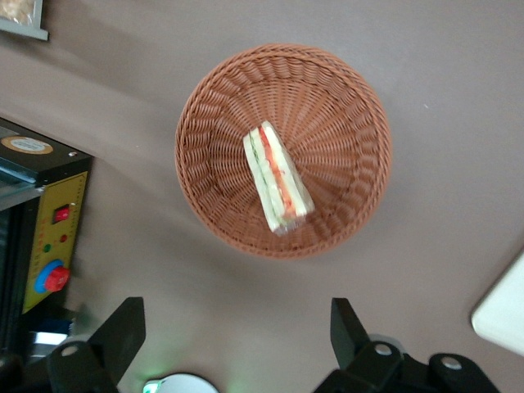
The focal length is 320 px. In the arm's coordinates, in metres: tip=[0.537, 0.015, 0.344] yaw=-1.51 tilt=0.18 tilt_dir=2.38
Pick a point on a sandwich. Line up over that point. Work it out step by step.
Sandwich: at (277, 177)
Spot straight below the gripper: (278, 187)
Gap right in the picture ≈ -0.002 m
Gap up in the picture ≈ 0.011 m
Picture right, in the arm's axes = (cos(yaw), sin(yaw)) = (cos(-1.51), sin(-1.51)) = (0.061, -0.998)
Picture up, in the arm's axes = (-sin(yaw), cos(yaw)) = (0.998, 0.061)
Move = gap right * picture right + gap up * picture up = -0.002 * (0.061, -0.998) + 0.011 * (0.998, 0.061) = (0.011, 0.003) m
New position = tip + move = (0.537, 0.015) + (0.011, 0.003) = (0.548, 0.018) m
Length of the move = sqrt(0.011^2 + 0.003^2) = 0.011 m
Lined up before moving (within 0.02 m)? 0.011 < 0.02, so yes
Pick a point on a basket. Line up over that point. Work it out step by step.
Basket: at (205, 115)
Spot straight below the gripper: (278, 187)
Gap right in the picture ≈ -0.109 m
Gap up in the picture ≈ 0.087 m
Picture right, in the arm's axes = (cos(yaw), sin(yaw)) = (cos(-1.51), sin(-1.51)) = (0.061, -0.998)
Picture up, in the arm's axes = (-sin(yaw), cos(yaw)) = (0.998, 0.061)
Move = gap right * picture right + gap up * picture up = -0.109 * (0.061, -0.998) + 0.087 * (0.998, 0.061) = (0.080, 0.114) m
New position = tip + move = (0.537, 0.015) + (0.080, 0.114) = (0.617, 0.129) m
Length of the move = sqrt(0.080^2 + 0.114^2) = 0.139 m
Lined up before moving (within 0.02 m)? 0.139 >= 0.02, so no
